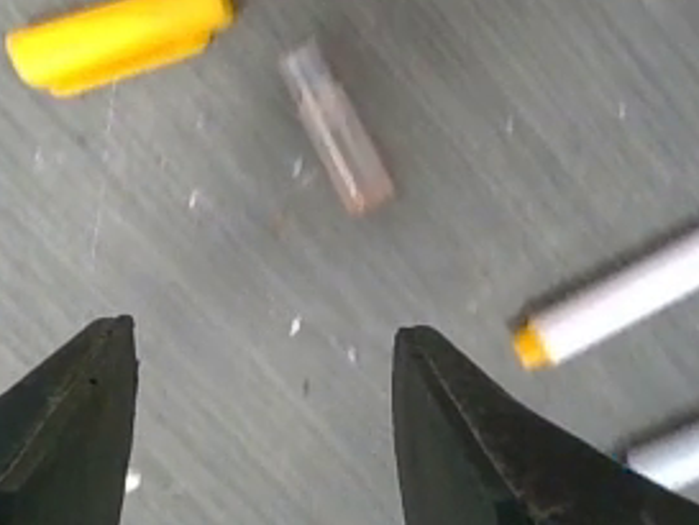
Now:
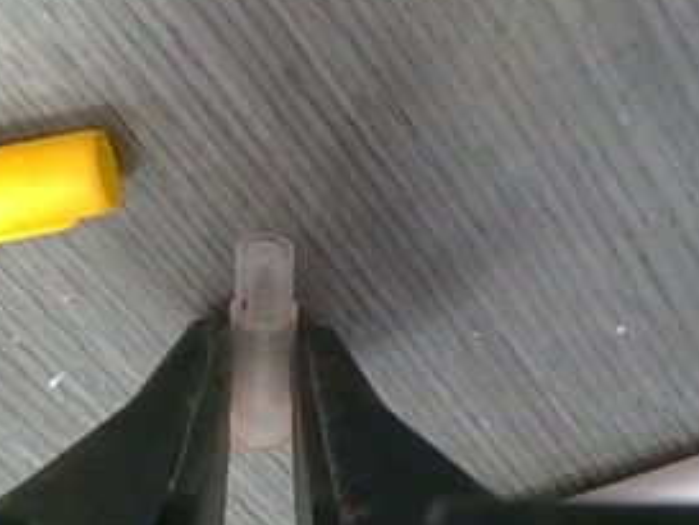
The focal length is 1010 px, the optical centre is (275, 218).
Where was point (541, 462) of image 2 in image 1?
[580, 245]
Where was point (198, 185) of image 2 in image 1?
[288, 16]
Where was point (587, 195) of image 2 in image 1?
out of view
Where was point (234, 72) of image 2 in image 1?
out of view
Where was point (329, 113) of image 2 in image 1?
out of view
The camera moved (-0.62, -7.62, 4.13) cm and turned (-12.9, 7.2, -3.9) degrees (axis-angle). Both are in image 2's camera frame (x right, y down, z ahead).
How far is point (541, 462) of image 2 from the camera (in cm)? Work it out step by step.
Match in image 1: (580, 245)
Lens distortion: small
With the camera's turn undone = (580, 245) rotated by (12.9, -7.2, 3.9) degrees = (455, 34)
Shift in y = 34 − 462 = -428 px
Pixels from centre = 34 − 218 = -184 px
Depth = (focal length × move down − pixels from centre × move ahead) / shift = (1010 × (-7.62) − (-184) × 4.13) / (-428) = (-7696.2 − (-759.92)) / (-428) = -6936.28 / (-428) = 16.2 cm
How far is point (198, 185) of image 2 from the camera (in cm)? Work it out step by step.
Match in image 1: (288, 16)
Lens distortion: small
With the camera's turn undone = (288, 16) rotated by (12.9, -7.2, 3.9) degrees = (179, -241)
Shift in y = -241 − 185 = -426 px
Pixels from centre = -241 − 218 = -459 px
Depth = (focal length × move down − pixels from centre × move ahead) / shift = (1010 × (-7.62) − (-459) × 4.13) / (-426) = (-7696.2 − (-1895.67)) / (-426) = -5800.53 / (-426) = 13.6 cm
